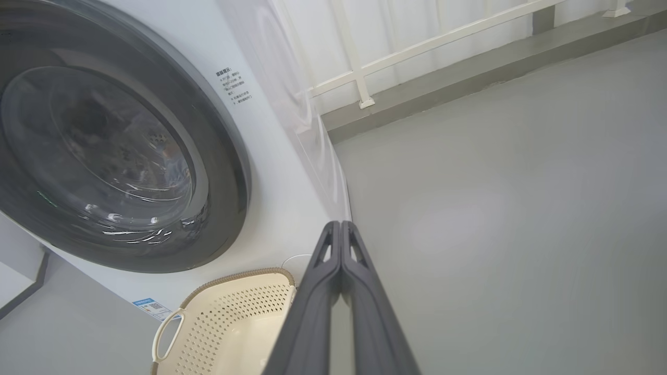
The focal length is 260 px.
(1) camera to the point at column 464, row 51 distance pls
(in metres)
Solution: 1.213
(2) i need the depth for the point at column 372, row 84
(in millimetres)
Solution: 1303
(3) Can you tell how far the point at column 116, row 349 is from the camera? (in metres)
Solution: 0.756
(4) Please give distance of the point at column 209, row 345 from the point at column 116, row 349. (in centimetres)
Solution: 40.9
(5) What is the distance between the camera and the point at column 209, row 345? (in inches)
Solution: 23.6
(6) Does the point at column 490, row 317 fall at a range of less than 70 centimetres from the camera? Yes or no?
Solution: yes
